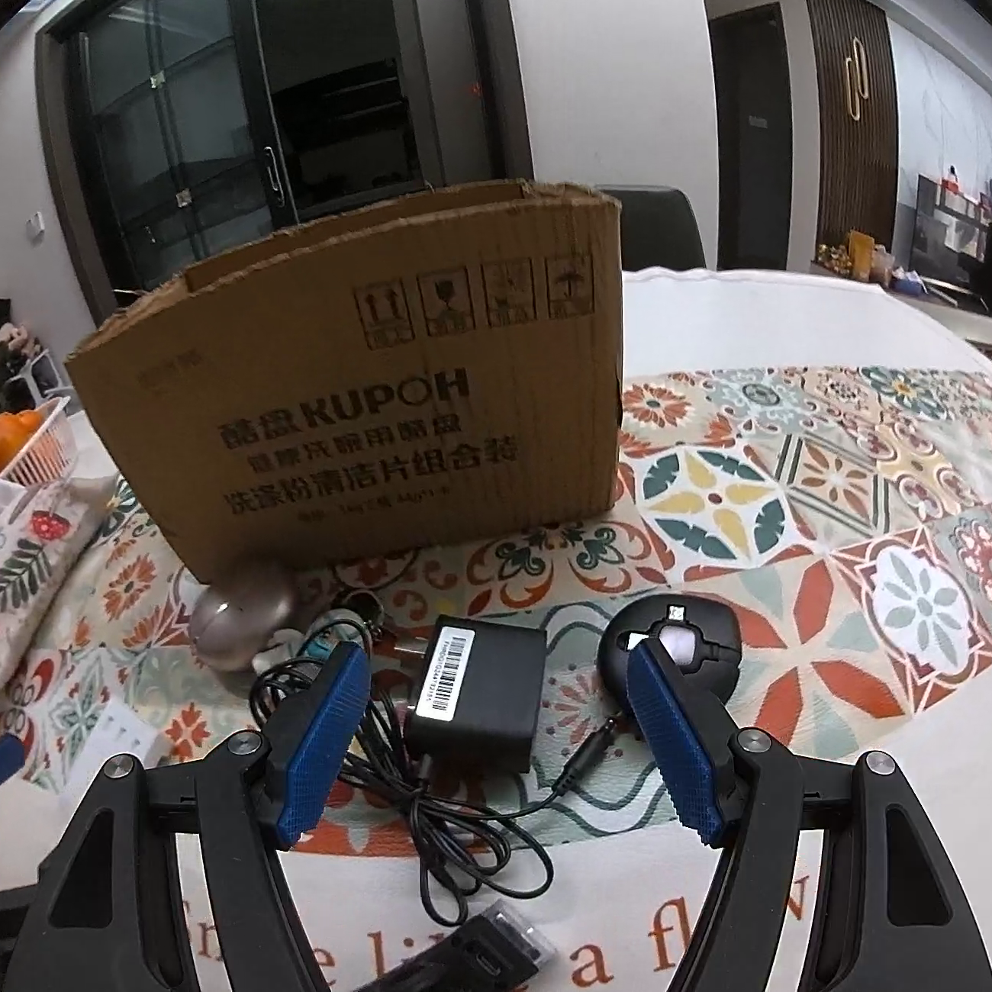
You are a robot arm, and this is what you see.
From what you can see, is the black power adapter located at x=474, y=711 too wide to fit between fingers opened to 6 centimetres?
Nope.
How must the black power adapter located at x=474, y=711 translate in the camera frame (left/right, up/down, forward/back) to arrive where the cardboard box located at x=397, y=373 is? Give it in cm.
left: 2.8 / up: 11.3 / forward: 2.1
